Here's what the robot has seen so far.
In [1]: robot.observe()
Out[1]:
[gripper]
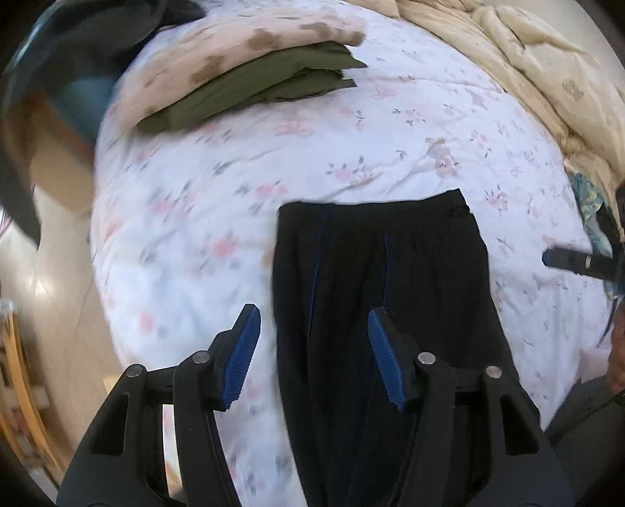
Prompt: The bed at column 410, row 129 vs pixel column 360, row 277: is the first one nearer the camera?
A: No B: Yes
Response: A

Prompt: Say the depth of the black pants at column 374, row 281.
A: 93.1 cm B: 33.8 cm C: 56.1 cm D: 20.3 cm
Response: D

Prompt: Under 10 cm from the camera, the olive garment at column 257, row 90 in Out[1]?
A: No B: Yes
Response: A

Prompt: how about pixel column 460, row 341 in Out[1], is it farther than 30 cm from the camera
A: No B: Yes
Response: A

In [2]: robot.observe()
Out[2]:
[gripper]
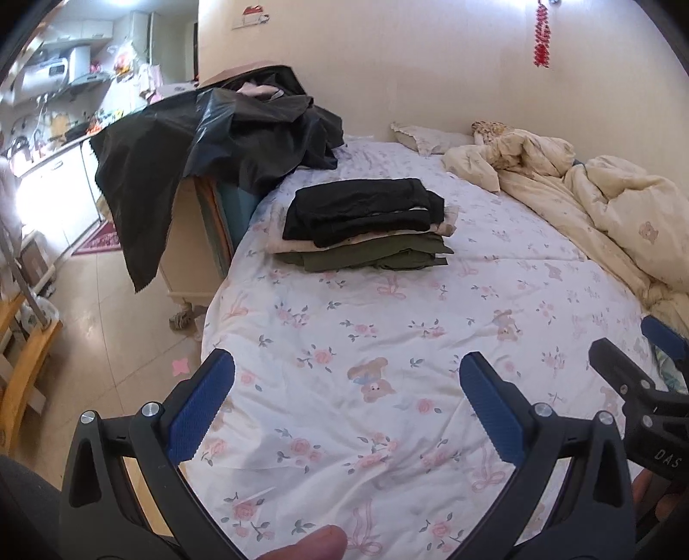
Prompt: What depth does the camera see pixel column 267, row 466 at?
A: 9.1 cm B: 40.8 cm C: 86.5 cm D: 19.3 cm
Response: D

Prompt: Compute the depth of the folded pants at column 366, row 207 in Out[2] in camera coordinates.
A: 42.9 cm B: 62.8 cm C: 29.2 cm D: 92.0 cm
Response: A

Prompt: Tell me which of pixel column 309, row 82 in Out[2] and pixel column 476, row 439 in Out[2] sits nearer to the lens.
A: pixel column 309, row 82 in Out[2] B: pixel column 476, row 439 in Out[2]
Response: B

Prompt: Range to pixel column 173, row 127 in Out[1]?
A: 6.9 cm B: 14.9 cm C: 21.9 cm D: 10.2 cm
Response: C

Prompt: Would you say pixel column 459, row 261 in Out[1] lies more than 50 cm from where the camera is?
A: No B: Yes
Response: A

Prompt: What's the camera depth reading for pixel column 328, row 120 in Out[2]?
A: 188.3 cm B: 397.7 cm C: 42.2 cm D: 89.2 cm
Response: D

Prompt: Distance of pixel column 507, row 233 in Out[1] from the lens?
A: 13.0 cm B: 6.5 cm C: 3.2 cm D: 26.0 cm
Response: D

